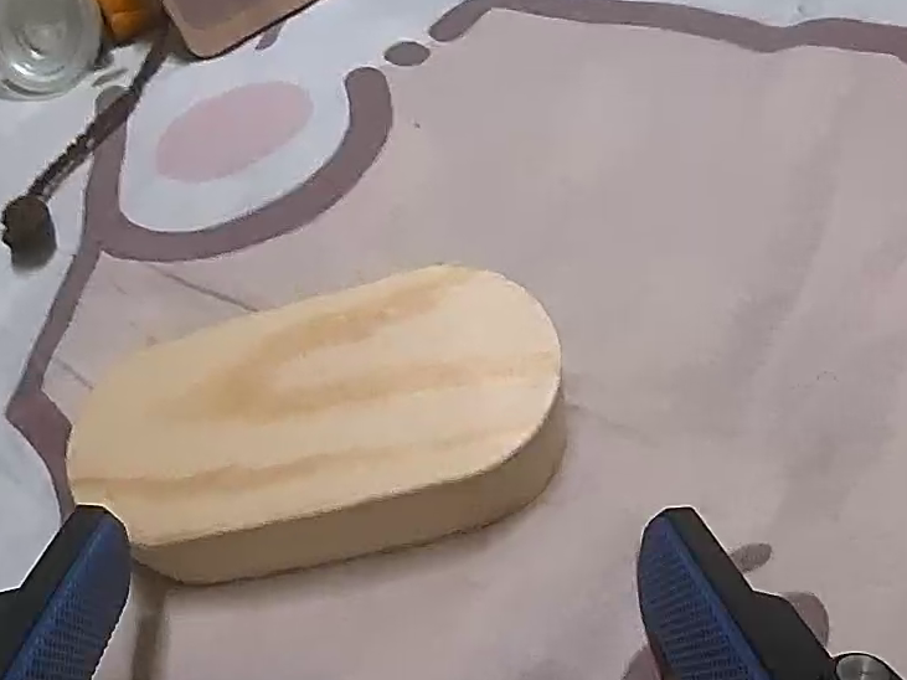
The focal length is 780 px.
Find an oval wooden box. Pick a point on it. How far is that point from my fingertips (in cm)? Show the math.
Where the fingertips would meet: pixel (397, 536), depth: about 12.9 cm
Oval wooden box: pixel (321, 417), depth: about 12.9 cm
Ahead = object depth - fingertip depth = 12.9 - 12.9 = 0.0 cm
Right of the fingertips: about -1.3 cm
Down from the fingertips: about -2.1 cm
Distance = sqrt(ahead^2 + right^2 + down^2) = sqrt(0.0^2 + (-1.3)^2 + (-2.1)^2) = 2.5 cm
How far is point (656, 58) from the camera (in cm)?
18.4
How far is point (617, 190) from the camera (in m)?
0.165
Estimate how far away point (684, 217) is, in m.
0.156
